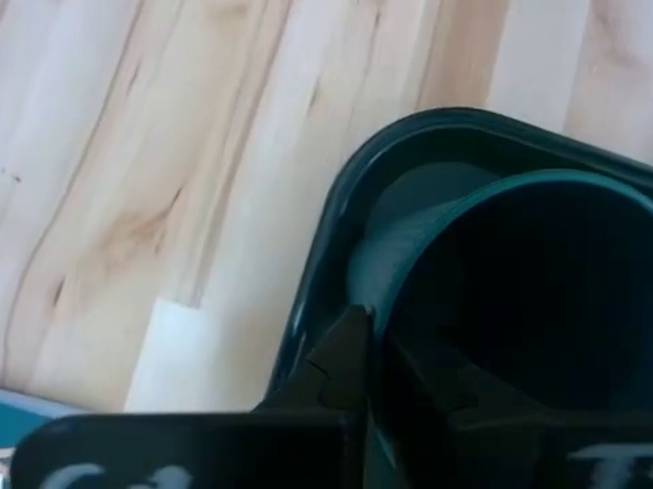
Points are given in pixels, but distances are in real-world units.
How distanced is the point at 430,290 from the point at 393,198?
0.05 m

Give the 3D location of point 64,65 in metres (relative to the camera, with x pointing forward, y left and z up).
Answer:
(0.215, 0.128, 0.087)

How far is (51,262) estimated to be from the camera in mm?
205

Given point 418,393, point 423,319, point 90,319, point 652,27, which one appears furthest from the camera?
point 652,27

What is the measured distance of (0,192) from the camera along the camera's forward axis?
207 mm

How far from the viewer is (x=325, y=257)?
196mm

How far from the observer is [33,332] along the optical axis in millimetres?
201

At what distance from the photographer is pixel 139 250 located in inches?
8.19

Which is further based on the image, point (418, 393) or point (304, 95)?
point (304, 95)

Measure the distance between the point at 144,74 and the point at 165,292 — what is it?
108 mm

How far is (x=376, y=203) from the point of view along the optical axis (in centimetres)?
20.6

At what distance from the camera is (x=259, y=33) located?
0.732ft

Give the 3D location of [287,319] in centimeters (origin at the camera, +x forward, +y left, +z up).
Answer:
(19.4, 1.7, -3.3)

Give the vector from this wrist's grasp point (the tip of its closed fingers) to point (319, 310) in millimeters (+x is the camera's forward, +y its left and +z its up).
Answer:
(89, 14, -10)

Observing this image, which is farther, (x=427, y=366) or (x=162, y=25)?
(x=162, y=25)

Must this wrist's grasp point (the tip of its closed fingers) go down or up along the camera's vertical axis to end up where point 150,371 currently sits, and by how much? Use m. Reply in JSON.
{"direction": "down", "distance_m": 0.039}

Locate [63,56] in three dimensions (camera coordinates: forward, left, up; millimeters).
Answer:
(216, 129, 92)

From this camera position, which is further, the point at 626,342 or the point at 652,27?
the point at 652,27

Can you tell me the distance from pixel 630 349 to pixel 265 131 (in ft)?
0.57

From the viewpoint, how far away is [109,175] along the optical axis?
21.1 centimetres

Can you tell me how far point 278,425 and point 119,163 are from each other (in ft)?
0.68

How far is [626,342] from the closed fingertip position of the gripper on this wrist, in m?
0.07

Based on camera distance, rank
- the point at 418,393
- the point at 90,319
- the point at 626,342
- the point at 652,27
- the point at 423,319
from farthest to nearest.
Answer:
the point at 652,27 → the point at 90,319 → the point at 423,319 → the point at 626,342 → the point at 418,393

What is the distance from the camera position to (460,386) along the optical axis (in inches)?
2.55

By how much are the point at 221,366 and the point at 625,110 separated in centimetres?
24.6

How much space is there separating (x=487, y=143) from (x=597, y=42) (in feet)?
0.33

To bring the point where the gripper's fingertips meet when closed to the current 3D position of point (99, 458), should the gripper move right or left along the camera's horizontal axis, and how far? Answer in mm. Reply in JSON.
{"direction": "left", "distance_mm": 30}
